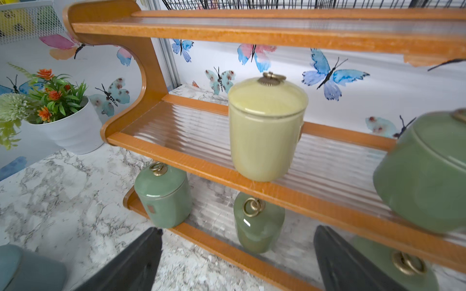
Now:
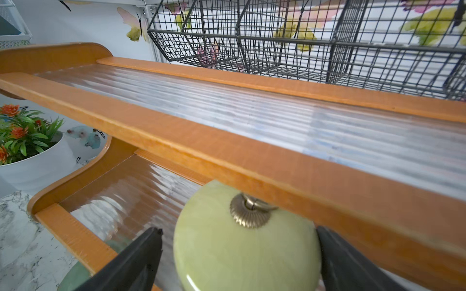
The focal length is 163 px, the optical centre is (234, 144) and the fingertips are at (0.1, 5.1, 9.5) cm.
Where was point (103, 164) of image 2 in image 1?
[142, 106]
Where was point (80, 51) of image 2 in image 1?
[120, 5]
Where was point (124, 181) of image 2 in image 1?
[158, 120]
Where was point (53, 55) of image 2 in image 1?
[104, 8]
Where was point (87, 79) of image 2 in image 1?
[133, 21]
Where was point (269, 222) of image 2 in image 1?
[280, 84]
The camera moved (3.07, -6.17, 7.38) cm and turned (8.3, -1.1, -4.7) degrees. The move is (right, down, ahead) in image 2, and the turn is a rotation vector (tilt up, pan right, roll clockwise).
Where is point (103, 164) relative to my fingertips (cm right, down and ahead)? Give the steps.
In image 1: (142, 106)
Lens distortion: small
Without the rotation = (142, 106) rotated by (-8.3, 1.1, 4.7) degrees = (151, 124)
Shift in x = 151 − 103 = 48 px
Pixels from centre = 151 − 234 = -83 px
Depth = (focal length × move right − pixels from centre × move ahead) / shift = (163 × 3.07 − (-83) × 7.38) / 48 = (500.41 − (-612.54)) / 48 = 1112.95 / 48 = 23.2 cm
Right of the camera = (x − centre x) × depth / focal length = (103 − 234) × 23.2 / 163 = -18.6 cm
Down from the camera = (y − centre y) × depth / focal length = (164 − 144) × 23.2 / 163 = 2.8 cm
Offset = (right, down, depth) − fingertips = (-18.6, 2.8, 23.2) − (0.1, 5.1, 9.5) = (-18.7, -2.3, 13.7) cm
Is that point where the fingertips would close? no
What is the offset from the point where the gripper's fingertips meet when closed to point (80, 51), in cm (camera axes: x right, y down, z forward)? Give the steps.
In image 1: (120, 5)
Lens distortion: small
Without the rotation = (120, 5) rotated by (-8.3, 1.1, 4.7) degrees = (146, 35)
Shift in x = 146 − 80 = 66 px
Pixels from centre = 146 − 234 = -88 px
Depth = (focal length × move right − pixels from centre × move ahead) / shift = (163 × 3.07 − (-88) × 7.38) / 66 = (500.41 − (-649.44)) / 66 = 1149.85 / 66 = 17.4 cm
Right of the camera ≈ -16.4 cm
Down from the camera ≈ -9.3 cm
Offset = (right, down, depth) − fingertips = (-16.4, -9.3, 17.4) − (0.1, 5.1, 9.5) = (-16.5, -14.4, 7.9) cm
Is that point where the fingertips would close? no
